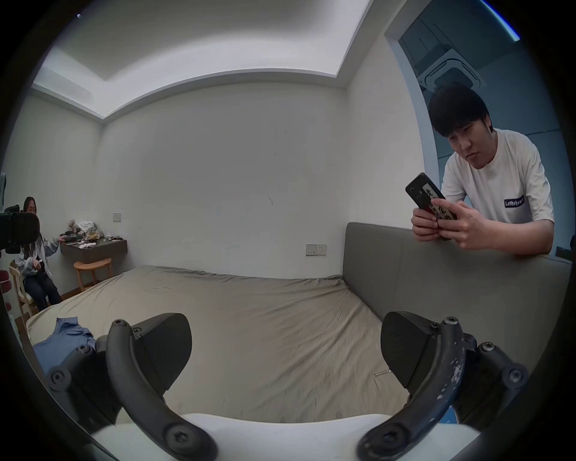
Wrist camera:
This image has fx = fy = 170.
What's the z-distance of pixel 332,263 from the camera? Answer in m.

Roughly 1.430 m from the viewpoint.

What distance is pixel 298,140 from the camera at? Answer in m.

I'd say 1.325 m.

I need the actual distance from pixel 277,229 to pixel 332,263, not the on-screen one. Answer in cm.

Roughly 55.6 cm in a straight line.

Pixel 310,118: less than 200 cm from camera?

yes

